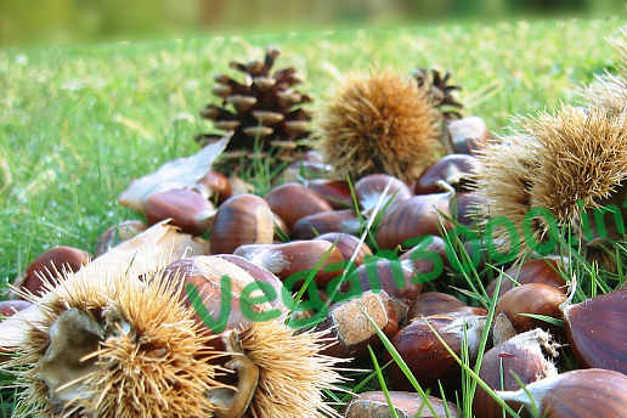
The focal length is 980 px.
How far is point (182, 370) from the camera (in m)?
0.21
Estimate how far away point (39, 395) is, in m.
0.21
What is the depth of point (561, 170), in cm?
27.0
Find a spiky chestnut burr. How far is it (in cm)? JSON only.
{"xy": [603, 173], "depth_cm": 26.7}
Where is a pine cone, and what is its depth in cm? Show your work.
Location: (260, 112)
Edges: (250, 158), (274, 47)
Apparent size = sqrt((274 - 250)^2 + (158 - 47)^2) = 114 px
Actual size ≈ 4.8 cm
Depth = focal length * actual size / apparent size = 980 * 4.8 / 114 = 41.3 cm
